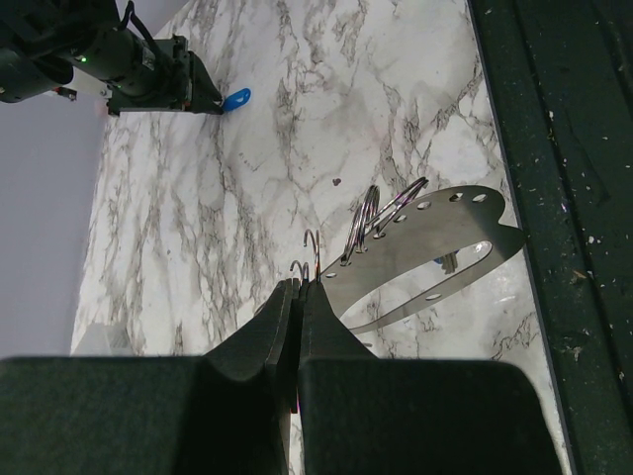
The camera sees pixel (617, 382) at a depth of 20 centimetres.
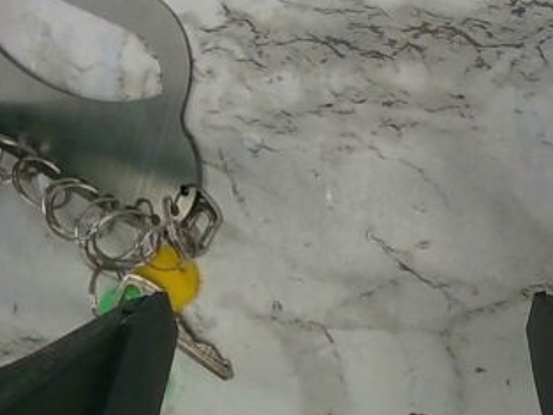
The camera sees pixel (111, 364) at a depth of 12 centimetres.
